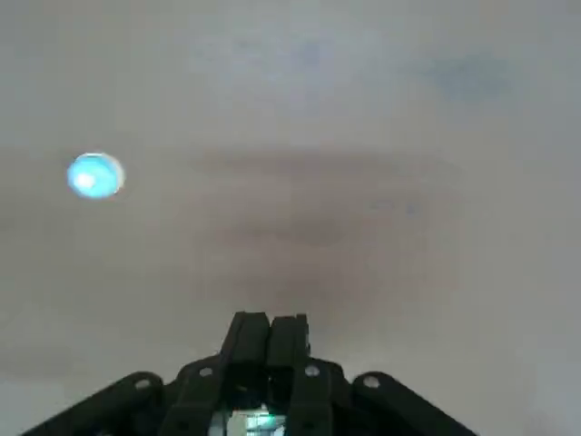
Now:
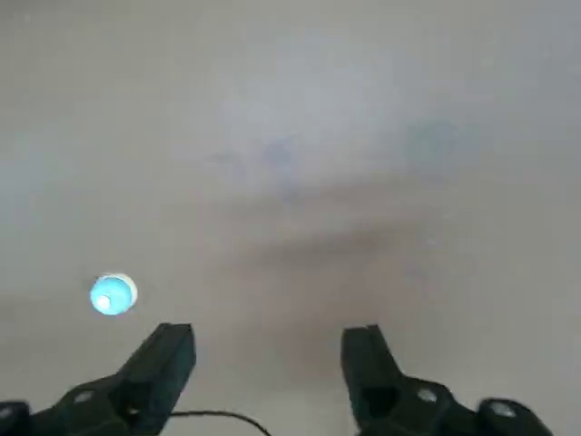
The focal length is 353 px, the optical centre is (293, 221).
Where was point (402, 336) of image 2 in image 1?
[387, 275]
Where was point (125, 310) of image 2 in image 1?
[107, 195]
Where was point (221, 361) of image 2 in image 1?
[200, 270]
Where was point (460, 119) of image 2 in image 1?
[503, 62]
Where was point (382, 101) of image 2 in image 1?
[431, 22]
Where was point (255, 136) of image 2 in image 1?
[287, 30]
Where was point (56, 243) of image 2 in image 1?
[34, 106]
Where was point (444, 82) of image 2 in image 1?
[500, 16]
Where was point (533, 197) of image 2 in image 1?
[547, 161]
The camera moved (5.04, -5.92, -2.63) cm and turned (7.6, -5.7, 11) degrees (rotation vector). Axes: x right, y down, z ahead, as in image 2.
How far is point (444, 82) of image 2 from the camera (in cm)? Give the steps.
Match in image 1: (500, 16)
Lens distortion: small
With the camera's turn undone = (500, 16) rotated by (-7.6, 5.7, -11) degrees = (493, 27)
Disparity in y = 27 - 82 = -55 px
Pixels from centre = 27 - 221 = -194 px
Depth = (focal length * move down - pixels from centre * move ahead) / disparity = (353 * (-5.92) - (-194) * (-2.63)) / (-55) = (-2089.76 - 510.22) / (-55) = -2599.98 / (-55) = 47.3 cm
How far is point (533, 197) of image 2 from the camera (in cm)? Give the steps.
Match in image 1: (547, 161)
Lens distortion: small
With the camera's turn undone = (547, 161) rotated by (-7.6, 5.7, -11) degrees = (584, 152)
Disparity in x = 584 - 533 = 51 px
Pixels from centre = 584 - 293 = 291 px
Depth = (focal length * move right - pixels from centre * move ahead) / disparity = (353 * 5.04 - 291 * (-2.63)) / 51 = (1779.12 - (-765.33)) / 51 = 2544.45 / 51 = 49.9 cm
